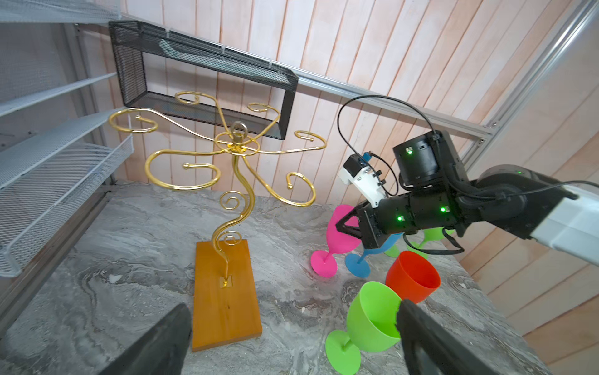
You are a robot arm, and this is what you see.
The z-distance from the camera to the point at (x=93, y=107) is 51 cm.
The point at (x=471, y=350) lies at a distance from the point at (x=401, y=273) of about 31 cm.
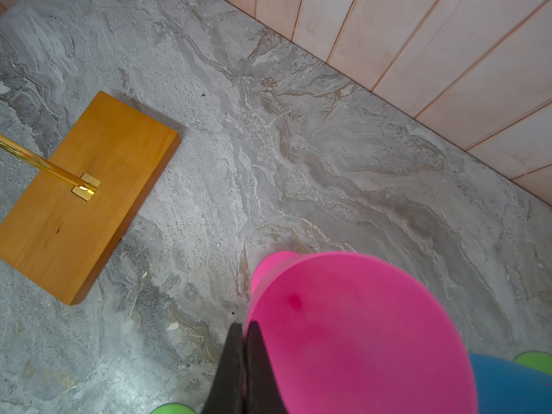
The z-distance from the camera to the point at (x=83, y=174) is 24 cm.
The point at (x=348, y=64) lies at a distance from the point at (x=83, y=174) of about 38 cm.
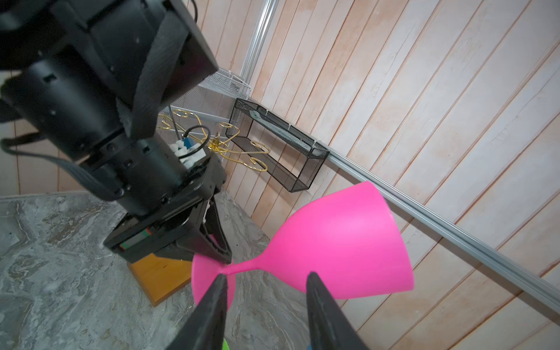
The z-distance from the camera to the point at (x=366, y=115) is 56 cm.
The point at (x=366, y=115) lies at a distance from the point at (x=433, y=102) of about 15 cm.
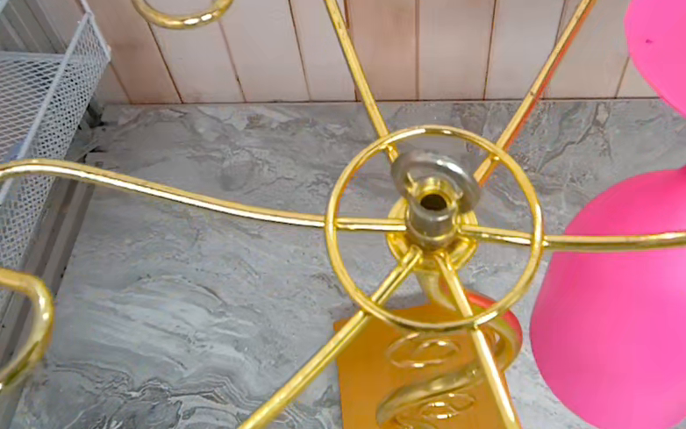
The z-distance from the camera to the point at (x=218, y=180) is 57 cm.
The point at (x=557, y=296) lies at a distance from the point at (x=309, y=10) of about 39 cm.
